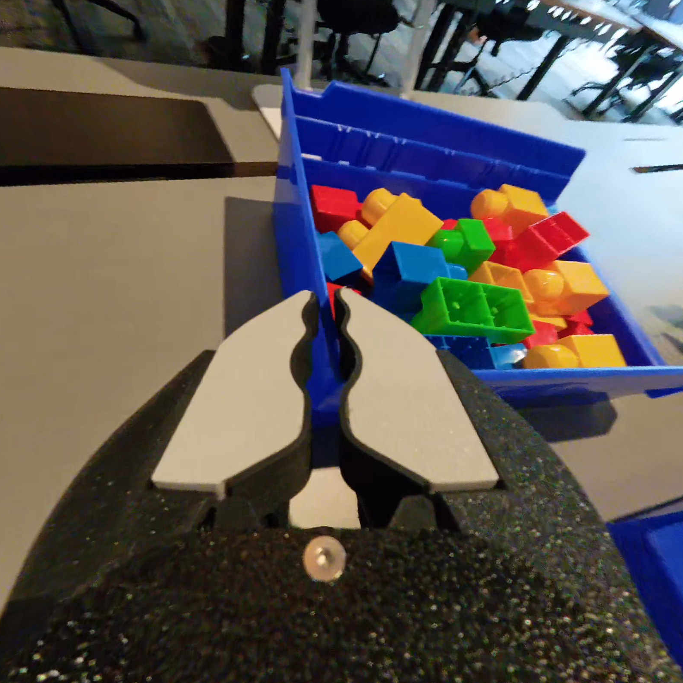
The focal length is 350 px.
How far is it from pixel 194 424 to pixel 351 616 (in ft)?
0.153

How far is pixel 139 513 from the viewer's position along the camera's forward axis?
0.059m

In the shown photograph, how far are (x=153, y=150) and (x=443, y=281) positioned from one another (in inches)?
10.29

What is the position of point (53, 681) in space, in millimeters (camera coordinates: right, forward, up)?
(-33, 40, -38)

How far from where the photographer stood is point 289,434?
74 millimetres

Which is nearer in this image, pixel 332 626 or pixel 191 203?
pixel 332 626

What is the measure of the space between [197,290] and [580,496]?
0.742 ft

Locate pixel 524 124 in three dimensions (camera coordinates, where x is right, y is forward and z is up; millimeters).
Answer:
(310, 584, 374)

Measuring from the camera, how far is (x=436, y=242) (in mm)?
260

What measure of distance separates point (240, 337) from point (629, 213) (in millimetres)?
667

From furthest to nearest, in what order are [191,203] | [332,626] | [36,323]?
[191,203]
[36,323]
[332,626]

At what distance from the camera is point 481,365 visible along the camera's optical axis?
21.4cm

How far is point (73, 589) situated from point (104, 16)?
2.693 metres

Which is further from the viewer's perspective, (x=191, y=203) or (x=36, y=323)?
(x=191, y=203)

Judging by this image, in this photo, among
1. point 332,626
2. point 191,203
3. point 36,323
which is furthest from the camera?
point 191,203

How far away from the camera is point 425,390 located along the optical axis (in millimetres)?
86

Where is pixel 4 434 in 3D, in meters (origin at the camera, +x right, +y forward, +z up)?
(-0.160, 0.161, -0.043)

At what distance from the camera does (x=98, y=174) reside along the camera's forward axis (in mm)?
258

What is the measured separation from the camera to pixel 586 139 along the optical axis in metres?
0.724

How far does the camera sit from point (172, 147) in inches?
11.28

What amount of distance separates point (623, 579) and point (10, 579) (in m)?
0.206

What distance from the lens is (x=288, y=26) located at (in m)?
1.948
